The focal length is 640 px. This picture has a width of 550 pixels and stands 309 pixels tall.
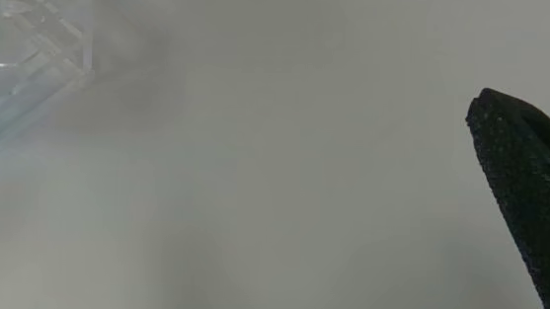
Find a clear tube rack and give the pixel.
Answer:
(17,17)

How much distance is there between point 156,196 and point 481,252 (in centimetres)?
14.3

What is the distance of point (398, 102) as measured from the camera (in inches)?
12.66

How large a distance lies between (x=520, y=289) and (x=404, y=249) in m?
0.05

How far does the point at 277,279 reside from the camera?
0.853ft

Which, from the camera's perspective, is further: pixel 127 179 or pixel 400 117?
pixel 400 117

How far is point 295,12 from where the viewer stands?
0.33 meters

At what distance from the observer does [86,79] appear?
10.89 inches

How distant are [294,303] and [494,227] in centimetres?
10.3

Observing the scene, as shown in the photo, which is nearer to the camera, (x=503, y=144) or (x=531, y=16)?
(x=503, y=144)

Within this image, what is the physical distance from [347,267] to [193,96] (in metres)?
0.10

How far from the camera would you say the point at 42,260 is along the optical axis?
23.4cm

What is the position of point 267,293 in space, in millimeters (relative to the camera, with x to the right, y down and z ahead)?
(-4, 55, 256)

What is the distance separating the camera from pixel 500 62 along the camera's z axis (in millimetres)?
355

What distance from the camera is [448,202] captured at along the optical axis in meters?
0.30

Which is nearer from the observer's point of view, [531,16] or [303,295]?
[303,295]

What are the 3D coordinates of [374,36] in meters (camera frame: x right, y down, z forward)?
(0.050, -0.061, 0.339)

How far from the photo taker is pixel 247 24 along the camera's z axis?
0.32 metres
